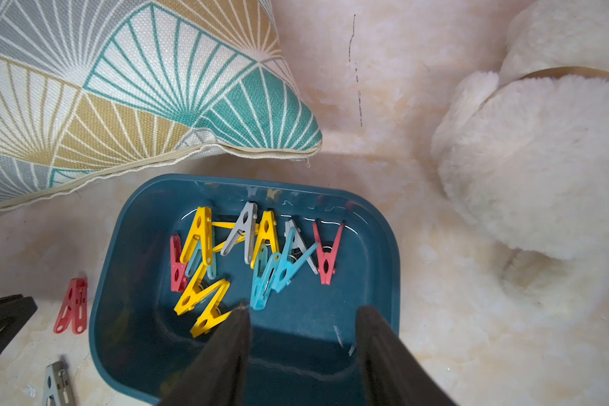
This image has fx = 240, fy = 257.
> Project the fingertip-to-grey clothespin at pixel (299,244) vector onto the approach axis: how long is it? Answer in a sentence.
Along where the gripper points, the separation between its tips and the grey clothespin at pixel (299,244) is 12.6 centimeters.
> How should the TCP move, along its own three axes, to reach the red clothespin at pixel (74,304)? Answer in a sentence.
The TCP reaches the red clothespin at pixel (74,304) after a tool-frame translation of 26.6 centimeters left, 14.5 centimeters down and 12.8 centimeters forward.
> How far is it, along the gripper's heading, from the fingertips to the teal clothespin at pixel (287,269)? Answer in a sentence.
Along where the gripper points, the separation between its tips and the teal clothespin at pixel (287,269) is 10.5 centimeters.
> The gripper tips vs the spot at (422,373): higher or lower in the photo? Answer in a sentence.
In the photo, the gripper tips appear higher than the spot at (422,373).
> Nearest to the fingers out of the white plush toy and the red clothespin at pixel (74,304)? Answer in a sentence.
Measured against the white plush toy and the red clothespin at pixel (74,304), the gripper tips sit closer to the white plush toy.
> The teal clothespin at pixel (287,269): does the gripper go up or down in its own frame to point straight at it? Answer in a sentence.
For pointing at the teal clothespin at pixel (287,269), the required vertical shift in the tool frame is down.
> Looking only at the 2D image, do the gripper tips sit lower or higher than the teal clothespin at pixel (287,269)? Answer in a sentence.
In the 2D image, the gripper tips appear lower than the teal clothespin at pixel (287,269).
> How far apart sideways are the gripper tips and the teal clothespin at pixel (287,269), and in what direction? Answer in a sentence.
With respect to the gripper tips, the lateral displacement of the teal clothespin at pixel (287,269) is 1.3 centimeters left.
